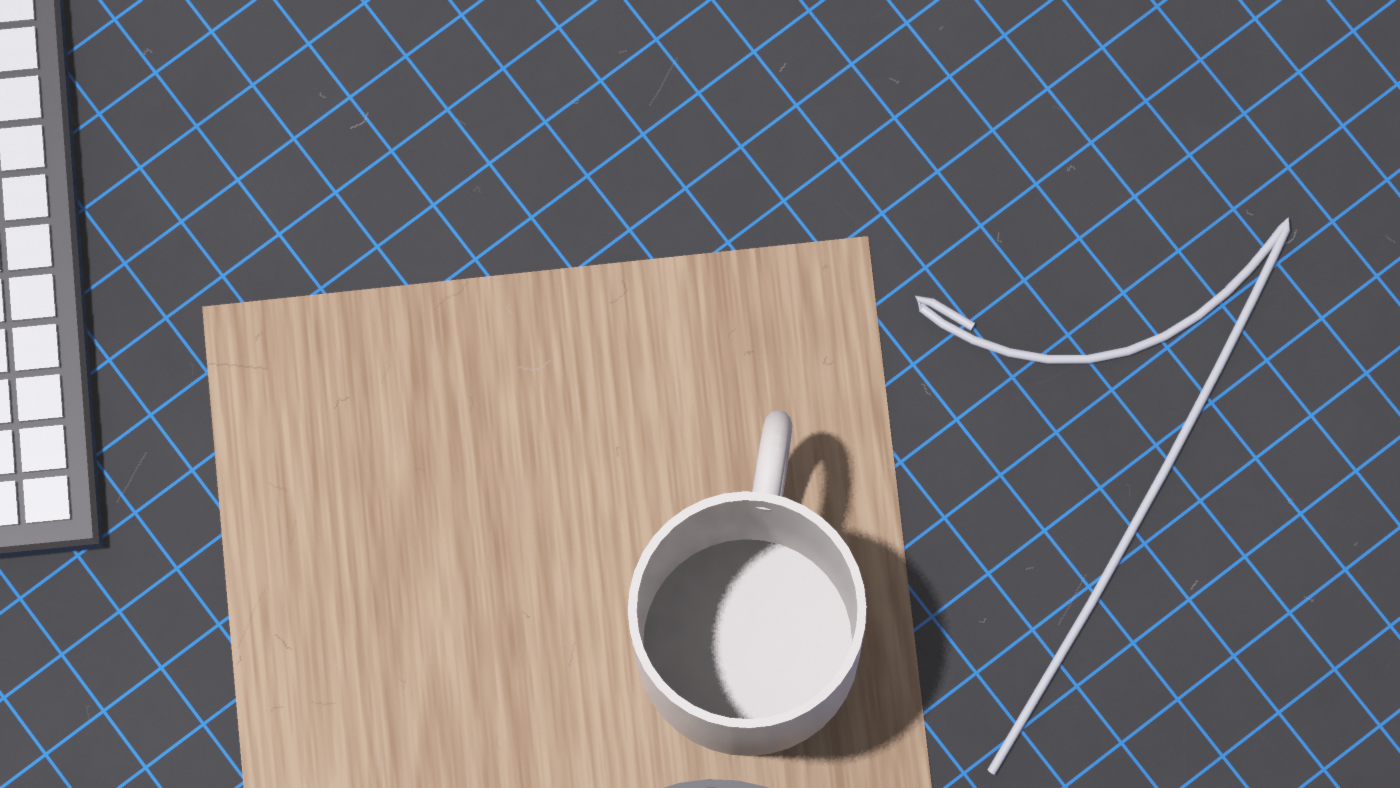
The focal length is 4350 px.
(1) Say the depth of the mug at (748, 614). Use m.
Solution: ~1.6 metres
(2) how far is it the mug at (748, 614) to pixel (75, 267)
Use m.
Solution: ~0.3 metres
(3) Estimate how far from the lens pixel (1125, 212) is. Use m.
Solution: ~1.6 metres
